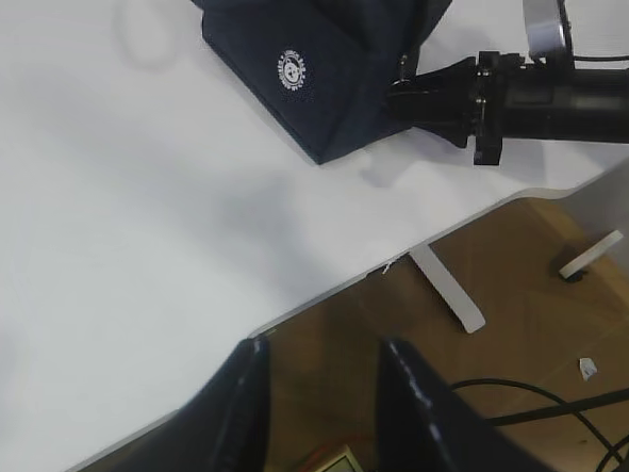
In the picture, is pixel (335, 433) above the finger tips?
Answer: No.
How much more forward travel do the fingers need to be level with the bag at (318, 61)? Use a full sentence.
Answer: To be level with the bag at (318, 61), the gripper must still advance 36.5 cm.
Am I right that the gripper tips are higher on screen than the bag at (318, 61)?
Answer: No.
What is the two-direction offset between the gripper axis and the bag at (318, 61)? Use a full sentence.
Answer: The alignment correction needed for the bag at (318, 61) in the gripper frame is 0.2 cm to the left and 5.3 cm up.
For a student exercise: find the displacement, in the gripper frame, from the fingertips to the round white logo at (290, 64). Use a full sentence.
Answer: Relative to the jaws and in their own frame, the round white logo at (290, 64) is 2.7 cm to the left, 5.0 cm up and 38.8 cm forward.
